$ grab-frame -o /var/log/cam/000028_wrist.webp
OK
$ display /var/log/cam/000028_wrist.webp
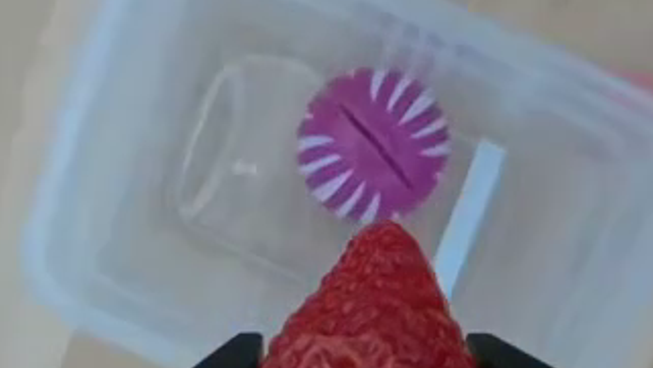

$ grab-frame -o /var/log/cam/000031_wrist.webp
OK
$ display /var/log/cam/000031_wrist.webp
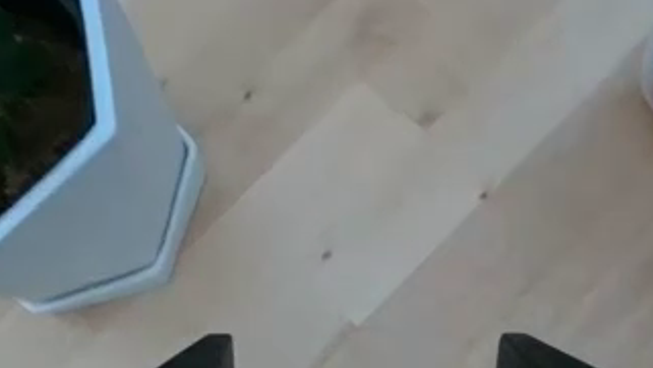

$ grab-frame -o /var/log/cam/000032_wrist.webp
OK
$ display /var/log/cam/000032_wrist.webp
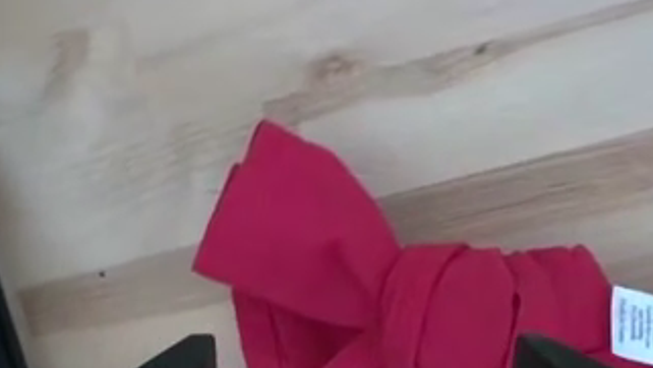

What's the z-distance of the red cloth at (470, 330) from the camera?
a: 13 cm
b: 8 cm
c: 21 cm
c: 21 cm

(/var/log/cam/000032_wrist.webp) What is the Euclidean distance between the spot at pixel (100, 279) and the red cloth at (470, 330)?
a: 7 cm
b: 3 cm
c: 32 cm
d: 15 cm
d: 15 cm

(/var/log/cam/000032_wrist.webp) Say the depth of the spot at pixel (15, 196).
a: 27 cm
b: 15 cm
a: 27 cm

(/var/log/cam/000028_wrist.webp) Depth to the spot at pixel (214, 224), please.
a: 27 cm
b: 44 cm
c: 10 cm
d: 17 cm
a: 27 cm

